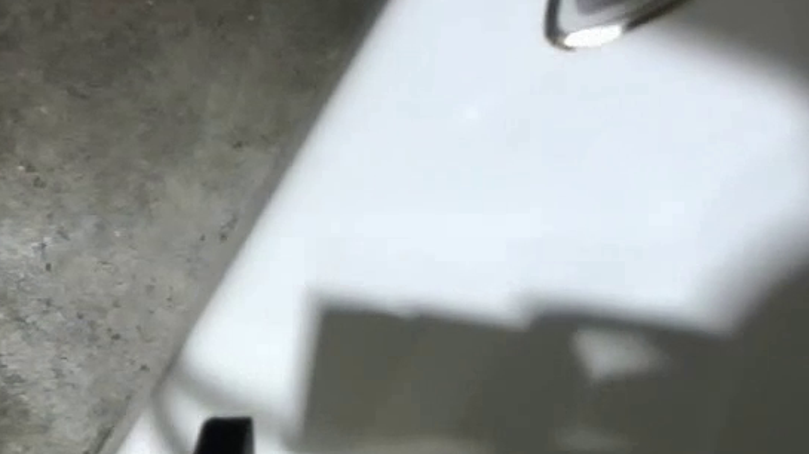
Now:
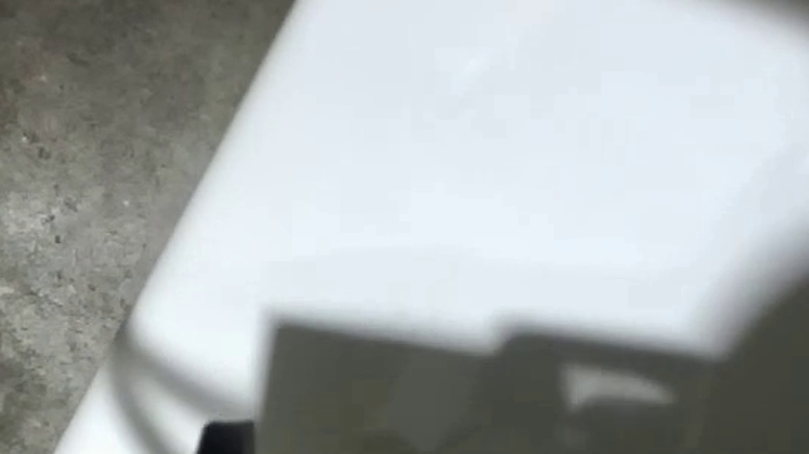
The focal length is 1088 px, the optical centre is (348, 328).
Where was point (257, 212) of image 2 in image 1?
[319, 233]
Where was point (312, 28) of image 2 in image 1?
[374, 73]
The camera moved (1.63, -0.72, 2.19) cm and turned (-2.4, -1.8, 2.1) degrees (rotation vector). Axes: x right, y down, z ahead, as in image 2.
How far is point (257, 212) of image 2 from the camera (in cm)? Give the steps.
Same point in image 1: (319, 233)
Lens distortion: small
Without the rotation = (319, 233) rotated by (2.4, 1.8, -2.1) degrees = (349, 187)
Disparity in x = 349 - 257 = 92 px
Pixels from centre = 349 - 348 = 1 px
Depth = (focal length · move right - pixels from centre · move ahead) / disparity = (1088 · 1.63 - 1 · 2.19) / 92 = (1773.44 - 2.19) / 92 = 1771.25 / 92 = 19.3 cm
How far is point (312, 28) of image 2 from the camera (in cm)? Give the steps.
Same point in image 1: (374, 73)
Lens distortion: small
Without the rotation = (374, 73) rotated by (2.4, 1.8, -2.1) degrees = (398, 23)
Disparity in x = 398 - 312 = 86 px
Pixels from centre = 398 - 348 = 50 px
Depth = (focal length · move right - pixels from centre · move ahead) / disparity = (1088 · 1.63 - 50 · 2.19) / 86 = (1773.44 - 109.5) / 86 = 1663.94 / 86 = 19.3 cm
